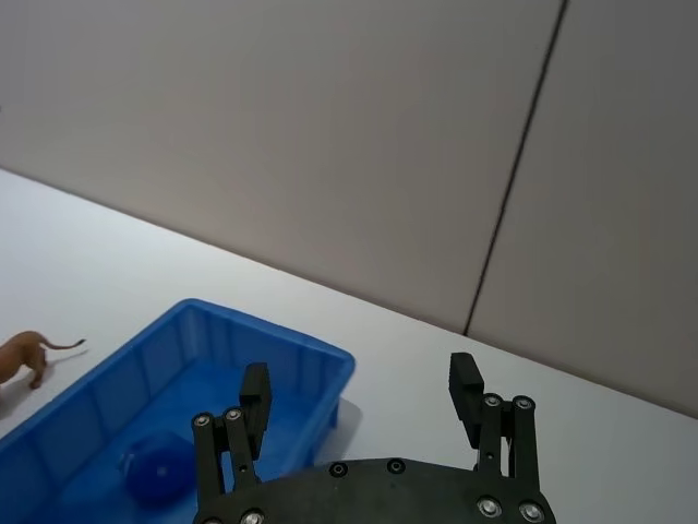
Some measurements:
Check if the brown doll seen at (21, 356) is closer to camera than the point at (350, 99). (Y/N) Y
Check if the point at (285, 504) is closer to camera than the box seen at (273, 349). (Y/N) Y
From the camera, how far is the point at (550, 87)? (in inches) 14.5
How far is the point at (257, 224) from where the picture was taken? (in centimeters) 58.1
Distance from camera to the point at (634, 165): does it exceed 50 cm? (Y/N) N
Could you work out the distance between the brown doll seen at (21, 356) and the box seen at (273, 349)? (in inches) 8.6
